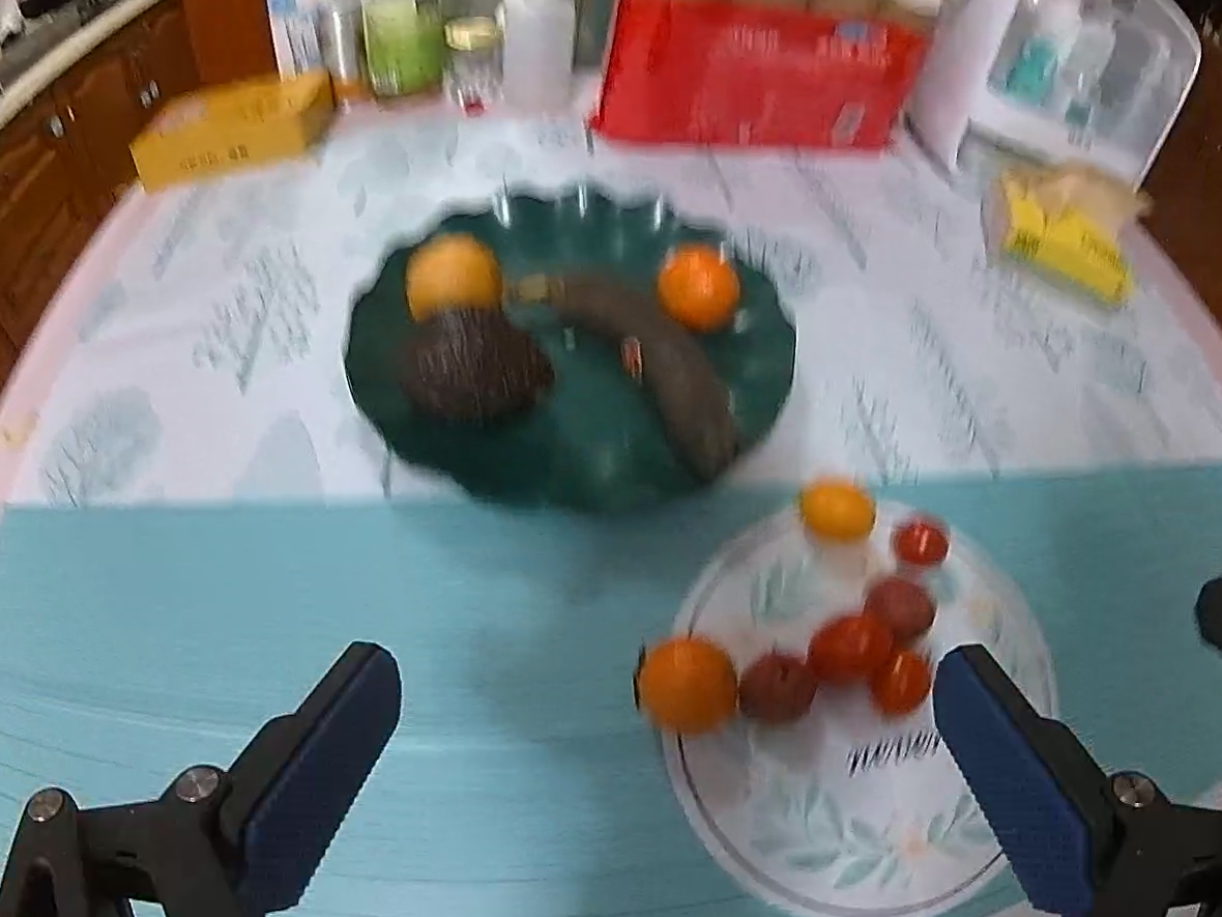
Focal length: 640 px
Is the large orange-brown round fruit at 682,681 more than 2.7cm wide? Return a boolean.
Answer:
True
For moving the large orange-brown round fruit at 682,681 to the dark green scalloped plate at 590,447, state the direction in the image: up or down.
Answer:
up
